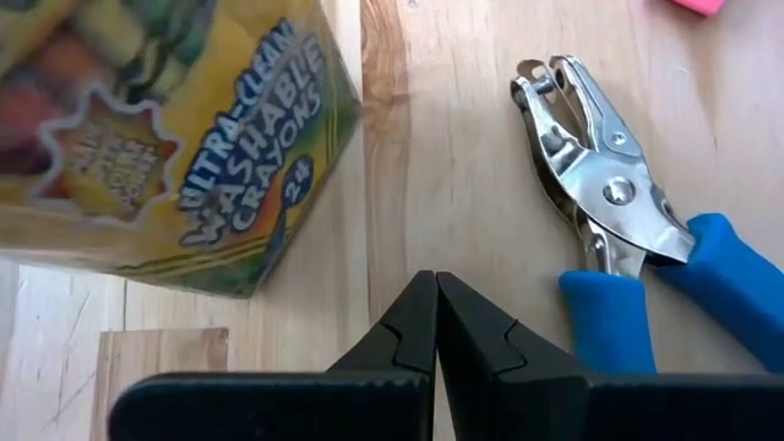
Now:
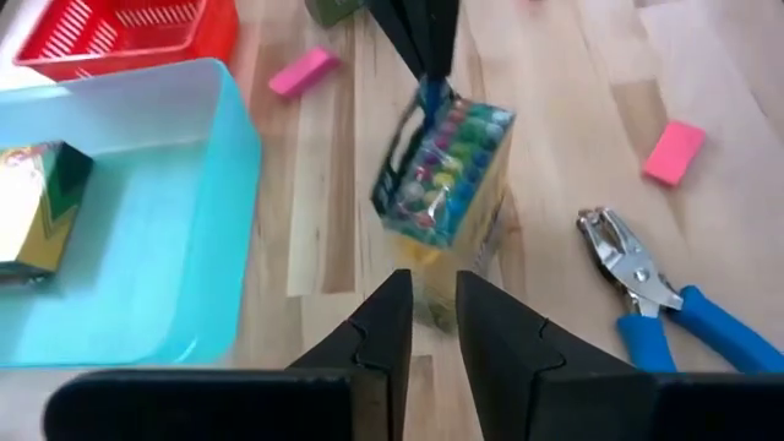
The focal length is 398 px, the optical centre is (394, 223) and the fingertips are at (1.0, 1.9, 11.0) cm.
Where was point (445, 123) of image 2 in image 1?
out of view
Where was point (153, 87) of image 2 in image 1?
out of view
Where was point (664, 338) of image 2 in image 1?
[644, 313]
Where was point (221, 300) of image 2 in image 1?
out of view
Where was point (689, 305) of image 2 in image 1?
[703, 253]
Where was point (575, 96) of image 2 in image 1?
out of view
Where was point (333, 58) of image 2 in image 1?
out of view
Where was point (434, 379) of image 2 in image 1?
[228, 357]
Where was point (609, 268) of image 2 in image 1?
[558, 177]
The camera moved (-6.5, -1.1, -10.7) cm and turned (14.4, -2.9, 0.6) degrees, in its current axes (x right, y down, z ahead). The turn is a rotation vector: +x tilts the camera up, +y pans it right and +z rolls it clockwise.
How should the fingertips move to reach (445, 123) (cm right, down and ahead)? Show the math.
In image 1: out of view, so can't triangulate
Estimated depth ≈ 15.4 cm
Right of the camera = (x − centre x) × depth ÷ focal length = (445 − 394) × 15.4 ÷ 398 = 2.0 cm
Down from the camera = (y − centre y) × depth ÷ focal length = (123 − 223) × 15.4 ÷ 398 = -3.9 cm
From the fingertips = (right, down, depth) − fingertips = (2.0, -3.9, 15.4) − (1.0, 1.9, 11.0) = (1.0, -5.8, 4.4) cm
Is that point where the fingertips would close? no
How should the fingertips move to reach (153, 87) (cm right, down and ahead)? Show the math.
In image 1: out of view, so can't triangulate
Estimated depth ≈ 27.2 cm
Right of the camera ≈ -16.7 cm
Down from the camera ≈ -9.4 cm
From the fingertips = (right, down, depth) − fingertips = (-16.7, -9.4, 27.2) − (1.0, 1.9, 11.0) = (-17.7, -11.3, 16.2) cm
Is that point where the fingertips would close? no
